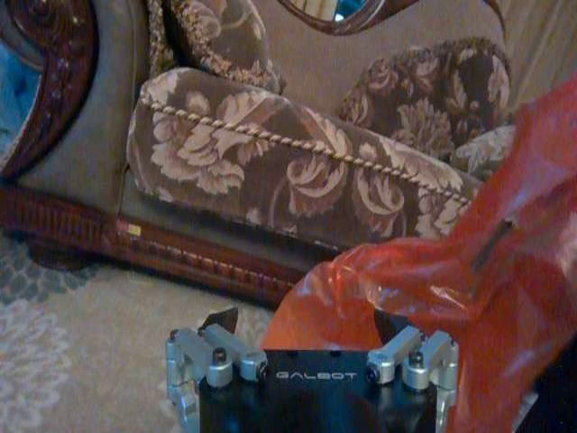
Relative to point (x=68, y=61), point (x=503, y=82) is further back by 0.79 m.
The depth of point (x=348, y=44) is 1.47 m.
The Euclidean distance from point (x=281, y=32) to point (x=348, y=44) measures 0.34 m.
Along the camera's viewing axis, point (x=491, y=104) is 1.36 m out.
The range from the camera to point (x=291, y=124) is 0.65 m.
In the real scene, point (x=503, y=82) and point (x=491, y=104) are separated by 0.11 m, point to point.
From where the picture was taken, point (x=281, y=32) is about 1.39 m away.
